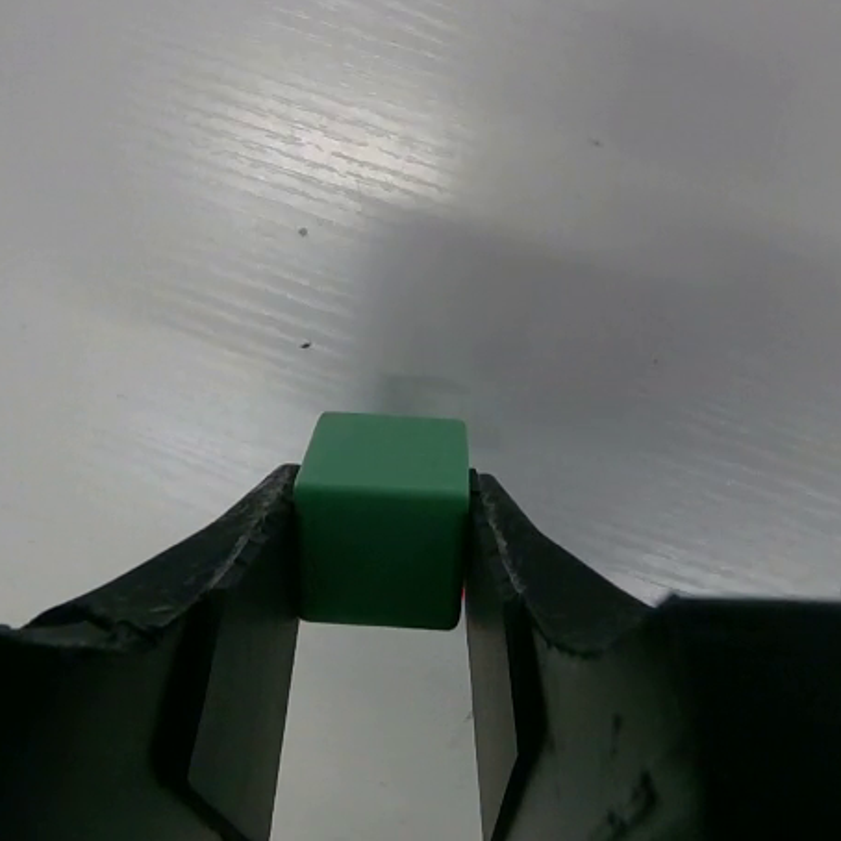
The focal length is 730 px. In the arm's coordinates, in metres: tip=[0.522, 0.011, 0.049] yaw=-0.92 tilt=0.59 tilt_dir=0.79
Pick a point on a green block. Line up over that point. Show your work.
Green block: pixel (382, 488)
Spot straight below the gripper: (383, 484)
Offset right in the picture ≈ 0.003 m
Offset up in the picture ≈ 0.009 m
Picture right, in the arm's axes = (cos(yaw), sin(yaw)) = (cos(-0.92), sin(-0.92)) = (0.606, -0.796)
Picture up, in the arm's axes = (-sin(yaw), cos(yaw)) = (0.796, 0.606)
Move = offset right × picture right + offset up × picture up = 0.003 × (0.606, -0.796) + 0.009 × (0.796, 0.606) = (0.009, 0.003) m
Goal = tip + move = (0.522, 0.011) + (0.009, 0.003) = (0.531, 0.014) m
Length of the move = √(0.009² + 0.003²) = 0.009 m
Lined up before the move (within 0.02 m)? 0.009 < 0.02, so yes
